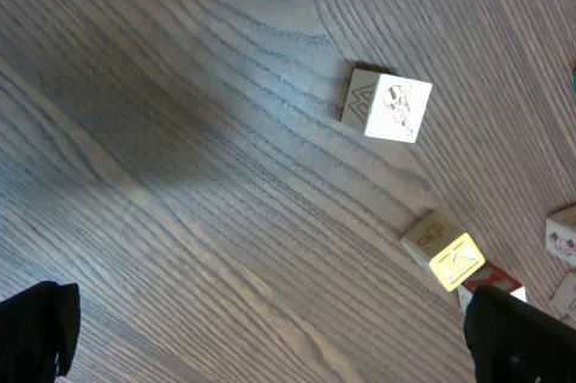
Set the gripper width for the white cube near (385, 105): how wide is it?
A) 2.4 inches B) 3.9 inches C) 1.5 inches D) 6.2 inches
C) 1.5 inches
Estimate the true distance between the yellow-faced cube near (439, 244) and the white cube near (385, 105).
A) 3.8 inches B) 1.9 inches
A) 3.8 inches
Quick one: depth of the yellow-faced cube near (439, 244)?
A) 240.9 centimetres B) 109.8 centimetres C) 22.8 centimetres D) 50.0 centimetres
C) 22.8 centimetres
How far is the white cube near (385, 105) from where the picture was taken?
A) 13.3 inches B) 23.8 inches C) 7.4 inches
C) 7.4 inches
